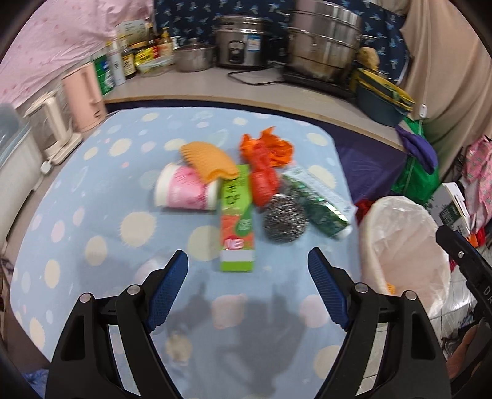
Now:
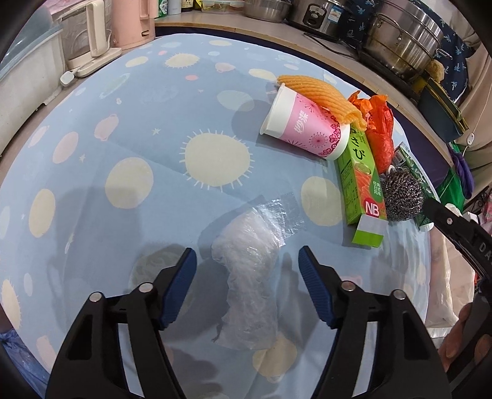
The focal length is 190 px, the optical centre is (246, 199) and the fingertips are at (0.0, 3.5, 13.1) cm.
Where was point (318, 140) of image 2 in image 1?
[190, 203]
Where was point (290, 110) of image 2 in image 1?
[168, 187]
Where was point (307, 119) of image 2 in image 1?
[180, 190]
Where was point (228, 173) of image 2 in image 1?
[143, 237]
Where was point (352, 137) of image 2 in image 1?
[228, 185]
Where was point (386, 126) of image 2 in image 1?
[263, 162]
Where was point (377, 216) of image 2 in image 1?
[239, 248]
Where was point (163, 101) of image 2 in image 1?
[108, 191]
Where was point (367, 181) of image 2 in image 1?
[234, 222]
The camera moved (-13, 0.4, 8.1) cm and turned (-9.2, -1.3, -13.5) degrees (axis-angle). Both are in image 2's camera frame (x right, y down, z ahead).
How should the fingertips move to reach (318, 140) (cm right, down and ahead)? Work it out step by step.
In image 1: (190, 203)
Lens distortion: small
Corrected for the turn = (190, 203) rotated by (9.2, 1.3, 13.5) degrees = (198, 160)
Parallax in x = 198 − 318 = -120 px
Pixels from centre = 198 − 246 = -48 px
Depth = (focal length × move right − pixels from centre × move ahead) / parallax = (190 × (-13) − (-48) × 8.1) / (-120) = (-2470 − (-388.8)) / (-120) = -2081.2 / (-120) = 17.3 cm
Right of the camera ≈ 7.1 cm
Down from the camera ≈ -5.8 cm
From the fingertips = (right, down, depth) − fingertips = (7.1, -5.8, 17.3) − (0.0, 3.5, 13.1) = (7.1, -9.3, 4.2) cm
If I closed now, would that point be between the fingertips? no
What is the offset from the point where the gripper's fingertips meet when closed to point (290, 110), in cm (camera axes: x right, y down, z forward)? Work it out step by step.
In image 1: (168, 187)
Lens distortion: too large to triangulate
Depth by eye ≈ 15.5 cm
Right of the camera ≈ 4.0 cm
Down from the camera ≈ -8.0 cm
From the fingertips = (right, down, depth) − fingertips = (4.0, -8.0, 15.5) − (0.0, 3.5, 13.1) = (4.0, -11.5, 2.4) cm
If I closed now, would that point be between the fingertips? no
